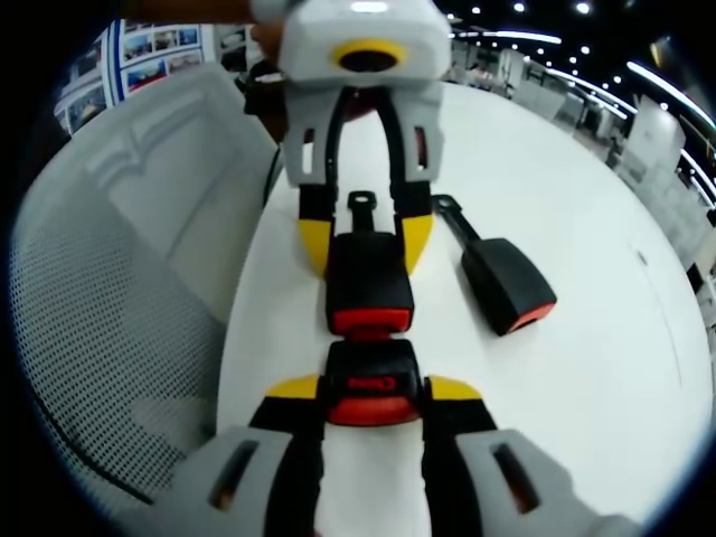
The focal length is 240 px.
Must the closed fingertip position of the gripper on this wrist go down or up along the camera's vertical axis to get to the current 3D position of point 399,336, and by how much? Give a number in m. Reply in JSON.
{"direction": "up", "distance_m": 0.022}

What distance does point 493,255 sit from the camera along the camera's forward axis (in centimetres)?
15.2

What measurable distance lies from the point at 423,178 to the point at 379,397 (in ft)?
0.399

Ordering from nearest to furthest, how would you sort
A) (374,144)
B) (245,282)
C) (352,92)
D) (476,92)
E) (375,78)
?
(375,78) < (352,92) < (245,282) < (374,144) < (476,92)

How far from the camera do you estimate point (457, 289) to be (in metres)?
0.168

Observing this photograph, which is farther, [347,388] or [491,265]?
[491,265]

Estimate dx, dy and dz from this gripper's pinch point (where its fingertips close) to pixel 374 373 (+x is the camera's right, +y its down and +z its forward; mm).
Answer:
(0, -14, -18)

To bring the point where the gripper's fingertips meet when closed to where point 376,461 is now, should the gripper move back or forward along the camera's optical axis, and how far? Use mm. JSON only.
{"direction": "back", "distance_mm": 25}

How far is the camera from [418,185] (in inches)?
5.20

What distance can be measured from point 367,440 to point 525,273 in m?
0.147

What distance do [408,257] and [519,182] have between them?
0.265m

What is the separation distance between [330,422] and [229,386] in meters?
0.074

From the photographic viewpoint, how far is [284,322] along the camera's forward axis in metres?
0.151

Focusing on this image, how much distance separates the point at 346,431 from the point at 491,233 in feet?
0.684

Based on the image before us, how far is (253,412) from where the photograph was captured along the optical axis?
0.374ft

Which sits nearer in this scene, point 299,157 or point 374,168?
point 299,157

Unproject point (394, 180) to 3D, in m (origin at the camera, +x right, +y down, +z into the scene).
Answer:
(0.018, -0.057, 0.137)

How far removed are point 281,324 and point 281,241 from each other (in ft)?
0.263

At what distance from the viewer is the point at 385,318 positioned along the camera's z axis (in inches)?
5.03

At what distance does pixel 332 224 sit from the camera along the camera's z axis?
0.145 metres

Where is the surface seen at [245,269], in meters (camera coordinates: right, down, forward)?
(-0.099, -0.004, 0.178)

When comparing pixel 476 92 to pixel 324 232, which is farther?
pixel 476 92

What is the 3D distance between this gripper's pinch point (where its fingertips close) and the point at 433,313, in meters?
0.063

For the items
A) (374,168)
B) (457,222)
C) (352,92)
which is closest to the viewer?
(352,92)

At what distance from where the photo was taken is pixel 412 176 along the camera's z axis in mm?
129

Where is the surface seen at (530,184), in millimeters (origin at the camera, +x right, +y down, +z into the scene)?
(255, -139, 281)

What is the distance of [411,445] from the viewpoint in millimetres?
105
